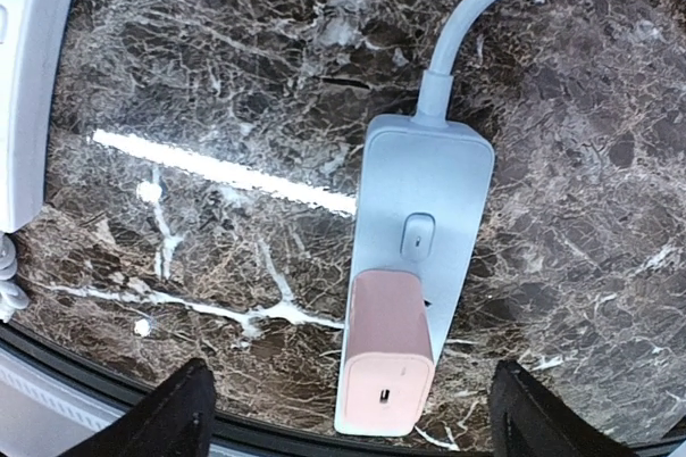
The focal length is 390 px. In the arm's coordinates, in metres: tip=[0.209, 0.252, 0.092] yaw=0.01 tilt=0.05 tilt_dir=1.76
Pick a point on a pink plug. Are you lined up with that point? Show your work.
Pink plug: at (390, 364)
Spot straight below the gripper: (354, 342)
Error right in the picture: about 0.010 m
Error up in the picture: about -0.004 m
Picture right, in the arm's axes = (cos(yaw), sin(yaw)) = (cos(0.01), sin(0.01)) = (1.000, 0.010)
Picture up, in the arm's axes = (-sin(yaw), cos(yaw)) = (-0.010, 1.000)
Move = error right * picture right + error up * picture up = 0.010 * (1.000, 0.010) + (-0.004) * (-0.010, 1.000) = (0.010, -0.004) m
Goal = tip + move = (0.209, 0.252) + (0.010, -0.004) = (0.219, 0.248) m
Length of the move = sqrt(0.010^2 + (-0.004)^2) = 0.011 m
Lined up (within 0.02 m)? 0.011 < 0.02, so yes
